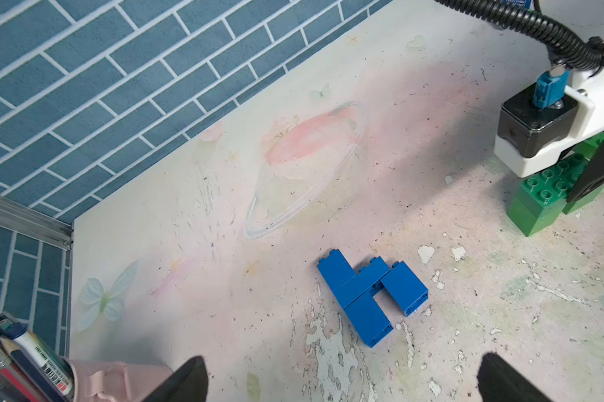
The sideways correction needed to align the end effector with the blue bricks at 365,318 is 0.023 m right.
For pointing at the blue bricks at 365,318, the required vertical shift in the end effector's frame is down.
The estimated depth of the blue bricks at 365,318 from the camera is 0.277 m.
